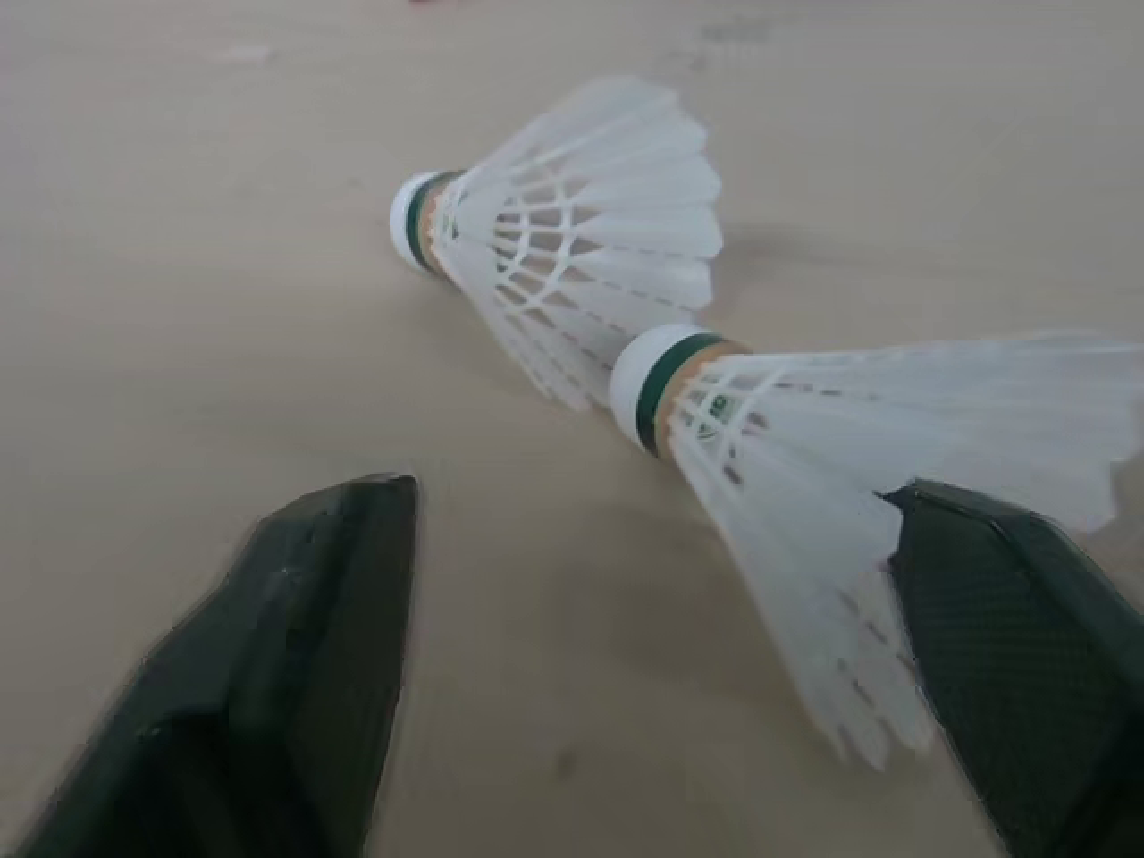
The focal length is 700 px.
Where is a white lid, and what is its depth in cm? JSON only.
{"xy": [646, 349], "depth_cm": 12.6}
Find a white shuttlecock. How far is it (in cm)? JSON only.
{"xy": [581, 236], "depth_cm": 15.1}
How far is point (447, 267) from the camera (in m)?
0.159
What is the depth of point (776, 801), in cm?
8.6
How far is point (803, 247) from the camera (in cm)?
16.7
